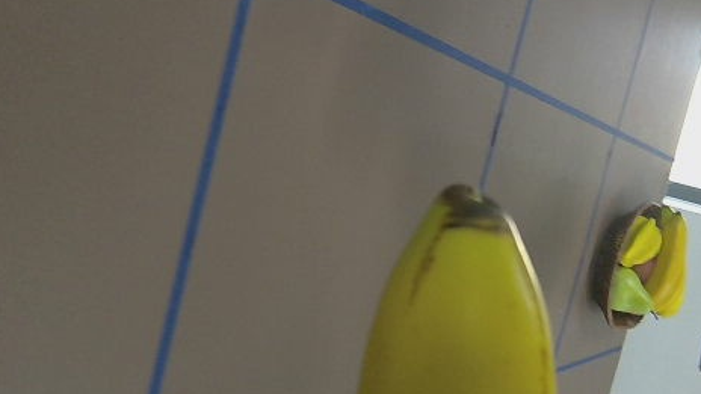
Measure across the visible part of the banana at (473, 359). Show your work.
Physical size: about 3.5 cm
Edges: (364, 359), (553, 359)
Size in the image = 553 - 364 = 189 px
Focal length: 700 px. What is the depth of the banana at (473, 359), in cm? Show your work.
Depth = focal length * physical size / size in the image = 700 * 3.5 / 189 = 13.0 cm
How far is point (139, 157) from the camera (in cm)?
42.8
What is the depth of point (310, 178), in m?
0.557
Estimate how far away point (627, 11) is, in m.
1.008
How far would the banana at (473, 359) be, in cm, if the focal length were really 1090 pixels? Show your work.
Depth = focal length * physical size / size in the image = 1090 * 3.5 / 189 = 20.2 cm
